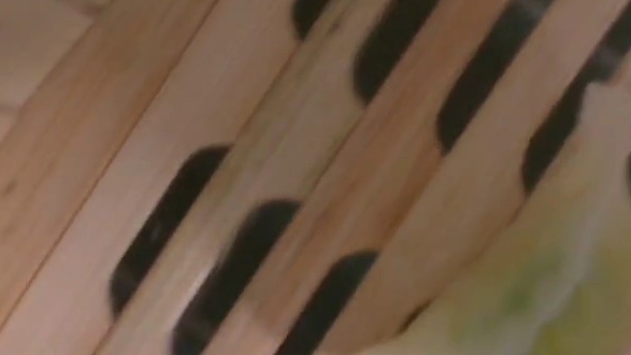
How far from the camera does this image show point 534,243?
0.131 m

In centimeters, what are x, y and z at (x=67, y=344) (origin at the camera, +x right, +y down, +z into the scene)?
(-3.7, 2.5, 15.1)

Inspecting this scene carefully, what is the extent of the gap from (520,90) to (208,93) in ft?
0.152

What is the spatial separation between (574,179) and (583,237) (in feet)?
0.038

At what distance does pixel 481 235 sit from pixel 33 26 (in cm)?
6.8

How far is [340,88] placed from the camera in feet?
0.479

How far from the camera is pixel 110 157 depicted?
0.149 m

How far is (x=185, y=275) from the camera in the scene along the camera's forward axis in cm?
14.9

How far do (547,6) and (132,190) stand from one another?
6.8 cm

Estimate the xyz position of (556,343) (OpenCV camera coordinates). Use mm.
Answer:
(32, 22, 128)

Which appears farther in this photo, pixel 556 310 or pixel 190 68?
pixel 190 68

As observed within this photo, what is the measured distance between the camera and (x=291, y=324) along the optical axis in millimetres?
147

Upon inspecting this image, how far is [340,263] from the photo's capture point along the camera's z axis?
0.146 m

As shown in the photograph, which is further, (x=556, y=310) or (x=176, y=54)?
(x=176, y=54)

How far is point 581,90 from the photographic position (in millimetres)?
142

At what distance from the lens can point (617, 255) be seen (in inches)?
5.07

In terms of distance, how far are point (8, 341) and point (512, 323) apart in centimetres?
7.6

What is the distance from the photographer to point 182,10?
0.148m

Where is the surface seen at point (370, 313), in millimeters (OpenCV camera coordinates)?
(8, 20, 145)
